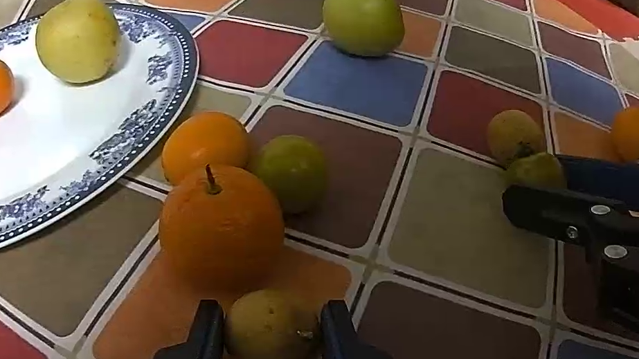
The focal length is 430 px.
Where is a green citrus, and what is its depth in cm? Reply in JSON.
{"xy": [290, 174], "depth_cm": 15.0}
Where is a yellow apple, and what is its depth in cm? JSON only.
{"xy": [78, 39], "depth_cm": 19.3}
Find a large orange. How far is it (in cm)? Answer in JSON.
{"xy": [221, 227], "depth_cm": 12.3}
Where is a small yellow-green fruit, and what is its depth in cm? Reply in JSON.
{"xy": [270, 336], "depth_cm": 10.4}
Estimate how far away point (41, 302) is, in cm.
13.7
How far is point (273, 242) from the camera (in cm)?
13.2
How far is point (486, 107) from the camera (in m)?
0.210
